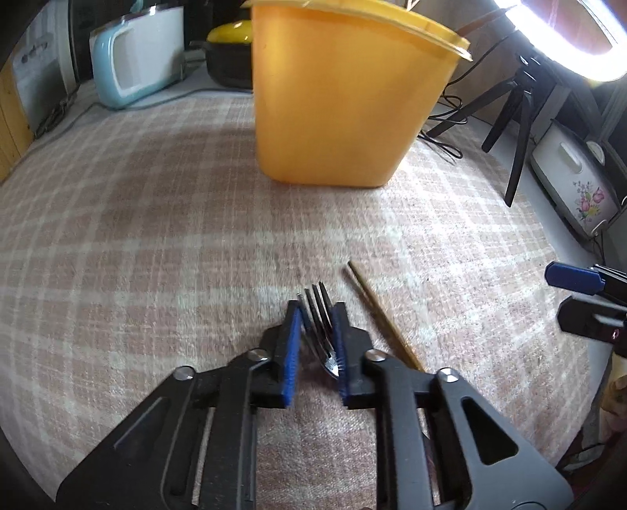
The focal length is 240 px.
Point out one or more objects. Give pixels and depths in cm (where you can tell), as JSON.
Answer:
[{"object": "yellow utensil bin", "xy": [337, 110], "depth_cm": 12.5}, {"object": "metal fork", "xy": [322, 334], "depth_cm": 12.3}, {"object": "black pot", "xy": [231, 51], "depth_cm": 21.4}, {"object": "pale blue toaster", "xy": [129, 75]}, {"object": "checked cloth", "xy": [157, 255], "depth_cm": 13.3}, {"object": "white rice cooker", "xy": [572, 188]}]

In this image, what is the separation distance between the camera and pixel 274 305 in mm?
132

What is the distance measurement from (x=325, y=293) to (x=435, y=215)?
5.19 inches

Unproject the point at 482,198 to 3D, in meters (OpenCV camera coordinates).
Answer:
(0.201, -0.059, 0.234)

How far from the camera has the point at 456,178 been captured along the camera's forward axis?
0.241 meters

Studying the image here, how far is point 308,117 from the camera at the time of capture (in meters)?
0.130

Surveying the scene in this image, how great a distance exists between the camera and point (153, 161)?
0.577 ft

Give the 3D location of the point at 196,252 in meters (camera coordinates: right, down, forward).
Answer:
(-0.074, 0.003, 0.140)

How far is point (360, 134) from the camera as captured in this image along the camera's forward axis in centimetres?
14.4

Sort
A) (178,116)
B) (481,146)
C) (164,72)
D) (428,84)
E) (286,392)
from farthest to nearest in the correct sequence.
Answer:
1. (481,146)
2. (164,72)
3. (178,116)
4. (428,84)
5. (286,392)

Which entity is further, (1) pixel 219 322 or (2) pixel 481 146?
(2) pixel 481 146

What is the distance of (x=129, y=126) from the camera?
0.668 ft

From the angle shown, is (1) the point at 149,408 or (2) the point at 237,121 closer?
(1) the point at 149,408

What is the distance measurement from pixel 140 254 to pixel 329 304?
0.419 feet

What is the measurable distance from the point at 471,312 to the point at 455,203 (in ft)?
0.379

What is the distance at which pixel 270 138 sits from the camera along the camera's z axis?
0.485 ft

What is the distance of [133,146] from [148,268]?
0.512 feet

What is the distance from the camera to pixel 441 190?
0.725 ft
